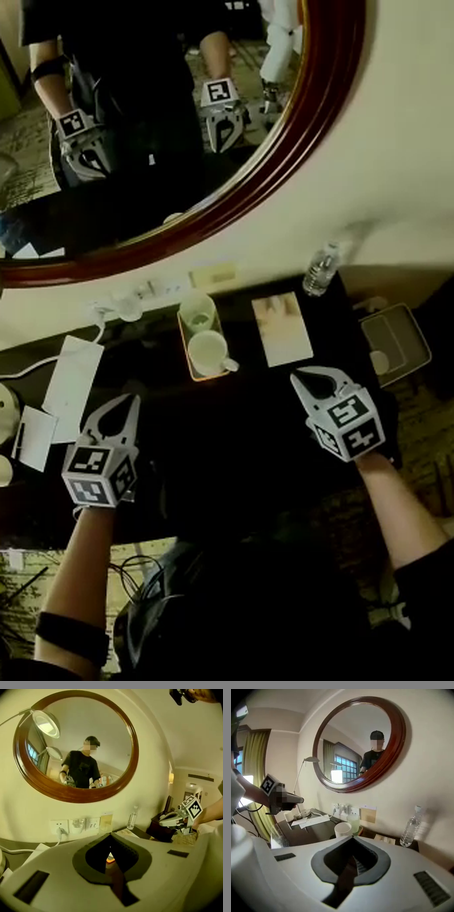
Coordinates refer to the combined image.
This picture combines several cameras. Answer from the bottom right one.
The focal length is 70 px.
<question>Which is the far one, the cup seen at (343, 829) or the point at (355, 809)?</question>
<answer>The point at (355, 809)</answer>
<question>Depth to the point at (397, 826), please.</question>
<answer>Approximately 10.8 in</answer>
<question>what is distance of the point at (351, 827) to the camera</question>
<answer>Approximately 11.7 in</answer>
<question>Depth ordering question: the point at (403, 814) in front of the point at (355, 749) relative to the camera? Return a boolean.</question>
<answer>True</answer>
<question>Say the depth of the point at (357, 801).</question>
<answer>Approximately 16.5 in</answer>
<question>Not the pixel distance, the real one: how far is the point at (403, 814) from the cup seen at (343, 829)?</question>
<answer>Approximately 12.8 in</answer>
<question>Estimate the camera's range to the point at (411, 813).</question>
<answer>Approximately 8.4 in</answer>
